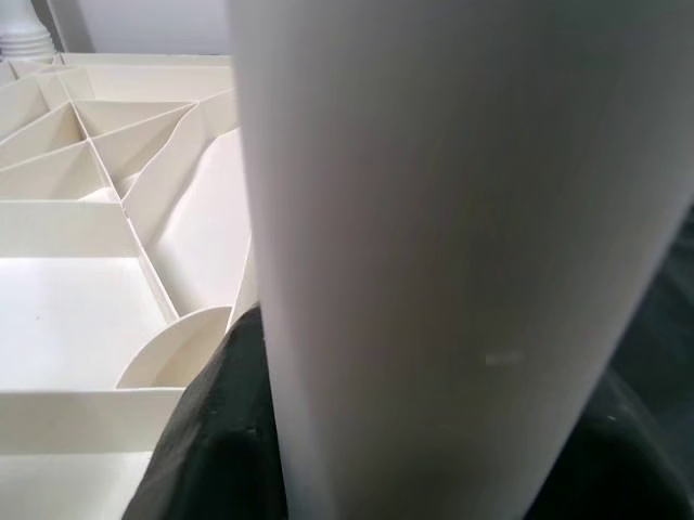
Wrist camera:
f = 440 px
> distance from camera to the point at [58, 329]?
20.2 cm
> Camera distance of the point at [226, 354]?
6.6 cm
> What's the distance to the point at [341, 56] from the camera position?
4.3 cm
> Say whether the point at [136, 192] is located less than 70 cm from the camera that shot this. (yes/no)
yes
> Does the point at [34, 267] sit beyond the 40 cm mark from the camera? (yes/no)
no
